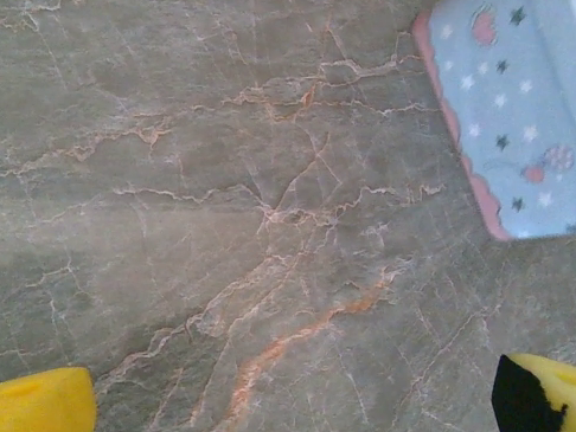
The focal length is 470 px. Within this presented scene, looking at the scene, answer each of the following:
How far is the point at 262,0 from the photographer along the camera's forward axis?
0.192m

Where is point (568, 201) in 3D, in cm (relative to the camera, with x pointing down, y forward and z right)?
(-0.6, 19.5, 11.8)

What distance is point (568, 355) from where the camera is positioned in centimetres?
25.4

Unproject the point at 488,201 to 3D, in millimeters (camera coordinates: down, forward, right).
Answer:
(-7, 230, 100)

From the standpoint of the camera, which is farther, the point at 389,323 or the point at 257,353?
the point at 389,323

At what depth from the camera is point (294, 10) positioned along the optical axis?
19.9 centimetres

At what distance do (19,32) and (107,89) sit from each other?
0.031 meters

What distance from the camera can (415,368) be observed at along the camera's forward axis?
0.204 m

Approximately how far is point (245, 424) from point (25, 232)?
0.322ft

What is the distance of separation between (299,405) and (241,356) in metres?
0.031

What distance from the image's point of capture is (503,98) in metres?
0.202

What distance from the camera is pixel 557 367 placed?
0.086 metres

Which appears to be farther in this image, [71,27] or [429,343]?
[429,343]

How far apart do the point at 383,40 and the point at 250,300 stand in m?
0.138

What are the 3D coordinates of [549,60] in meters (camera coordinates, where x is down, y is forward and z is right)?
(-0.061, 0.180, 0.102)

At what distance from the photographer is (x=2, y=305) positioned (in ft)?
0.448

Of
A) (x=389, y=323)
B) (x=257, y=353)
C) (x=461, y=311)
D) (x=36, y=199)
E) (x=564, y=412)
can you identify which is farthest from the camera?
(x=461, y=311)

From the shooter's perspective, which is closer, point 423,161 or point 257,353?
point 257,353

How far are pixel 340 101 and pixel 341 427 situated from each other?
0.135 meters

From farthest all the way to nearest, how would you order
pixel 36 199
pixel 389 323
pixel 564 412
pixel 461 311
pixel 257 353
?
pixel 461 311, pixel 389 323, pixel 257 353, pixel 36 199, pixel 564 412

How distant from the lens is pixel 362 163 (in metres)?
0.205

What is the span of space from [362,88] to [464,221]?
83 millimetres

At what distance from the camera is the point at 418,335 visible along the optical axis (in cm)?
20.8
